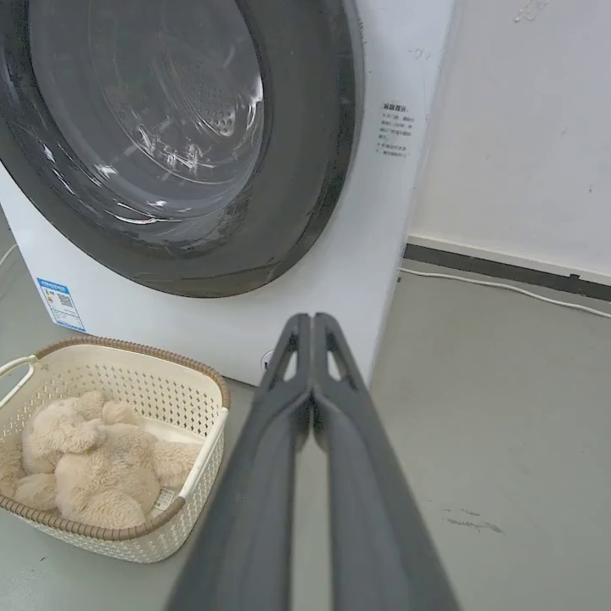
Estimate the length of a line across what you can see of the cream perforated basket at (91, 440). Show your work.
Actual size ~ 25.4 cm
Edges: (54, 535), (129, 344)
Apparent size = sqrt((129 - 54)**2 + (535 - 344)**2) = 205 px
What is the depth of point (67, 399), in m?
0.580
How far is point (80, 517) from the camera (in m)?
0.479
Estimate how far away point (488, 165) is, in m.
0.887
